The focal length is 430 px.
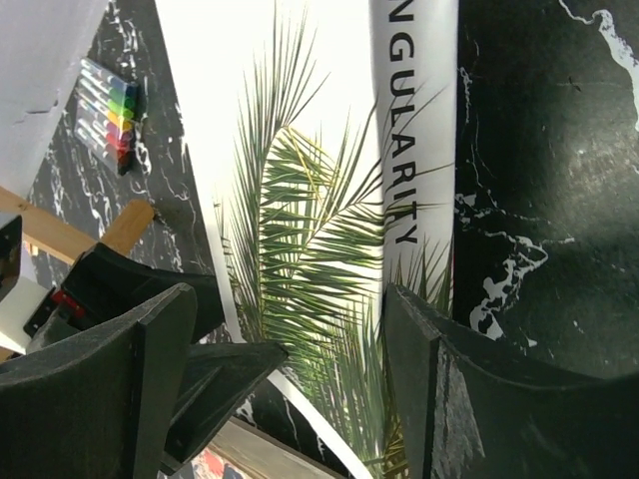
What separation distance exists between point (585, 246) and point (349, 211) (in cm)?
11.2

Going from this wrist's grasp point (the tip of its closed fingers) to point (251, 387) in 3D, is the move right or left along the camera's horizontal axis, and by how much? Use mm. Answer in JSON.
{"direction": "left", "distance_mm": 26}

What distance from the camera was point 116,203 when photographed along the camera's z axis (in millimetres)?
526

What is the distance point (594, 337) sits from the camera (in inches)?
7.44

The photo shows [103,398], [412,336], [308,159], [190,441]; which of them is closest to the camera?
[103,398]

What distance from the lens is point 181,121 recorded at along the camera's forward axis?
40.0 centimetres

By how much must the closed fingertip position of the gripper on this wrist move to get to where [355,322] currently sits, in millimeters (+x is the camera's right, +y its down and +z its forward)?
(25, 12, 12)

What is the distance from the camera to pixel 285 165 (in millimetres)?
170

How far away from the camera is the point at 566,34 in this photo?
0.183m

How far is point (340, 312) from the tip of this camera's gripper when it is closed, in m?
0.028

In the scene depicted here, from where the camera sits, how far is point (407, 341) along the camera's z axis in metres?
0.113

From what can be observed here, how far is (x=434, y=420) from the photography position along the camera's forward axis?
0.091 m

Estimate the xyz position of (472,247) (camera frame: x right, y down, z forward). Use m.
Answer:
(0.078, 0.004, 0.222)

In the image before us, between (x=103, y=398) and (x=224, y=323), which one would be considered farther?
(x=224, y=323)

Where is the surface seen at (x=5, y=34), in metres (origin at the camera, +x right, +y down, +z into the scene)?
(-0.372, -0.243, 0.500)

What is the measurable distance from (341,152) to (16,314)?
0.192 meters

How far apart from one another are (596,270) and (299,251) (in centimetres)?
12.7

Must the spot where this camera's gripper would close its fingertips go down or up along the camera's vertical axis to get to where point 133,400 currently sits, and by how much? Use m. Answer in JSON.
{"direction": "down", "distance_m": 0.017}

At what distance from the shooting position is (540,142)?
0.637 ft

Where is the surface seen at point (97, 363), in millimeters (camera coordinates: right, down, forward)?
(-42, 23, 80)

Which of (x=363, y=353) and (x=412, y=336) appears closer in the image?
(x=412, y=336)

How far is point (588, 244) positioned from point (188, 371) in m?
0.195

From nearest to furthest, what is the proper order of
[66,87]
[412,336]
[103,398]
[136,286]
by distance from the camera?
[103,398], [412,336], [136,286], [66,87]

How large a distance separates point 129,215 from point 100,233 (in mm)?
171

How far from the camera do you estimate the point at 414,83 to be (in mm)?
136

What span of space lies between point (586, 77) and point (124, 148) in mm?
434

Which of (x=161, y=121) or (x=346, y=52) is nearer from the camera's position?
(x=346, y=52)
